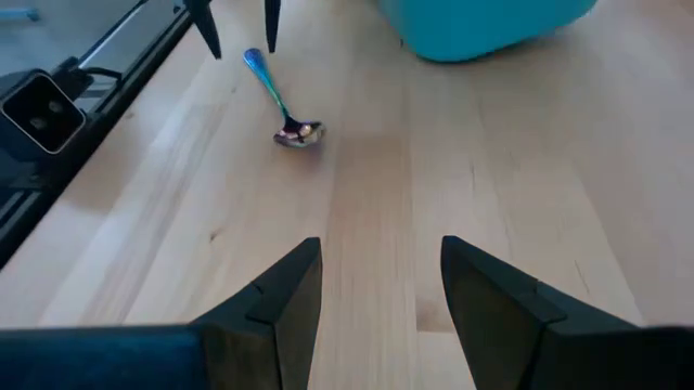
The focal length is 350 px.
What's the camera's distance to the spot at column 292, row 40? 35.4 cm
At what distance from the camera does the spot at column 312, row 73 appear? 30.6 cm
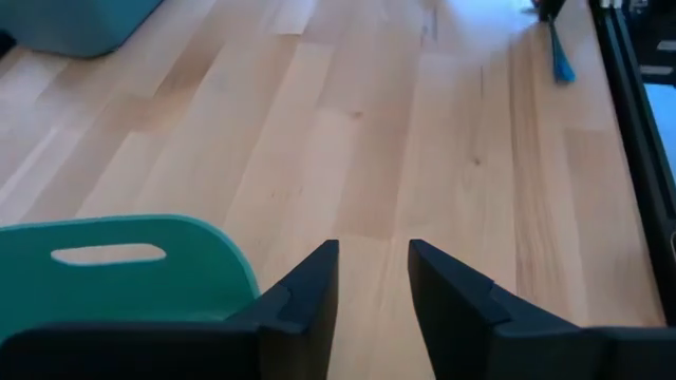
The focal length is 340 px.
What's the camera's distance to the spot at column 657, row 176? 28.5 cm
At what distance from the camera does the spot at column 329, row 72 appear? 37.9 cm
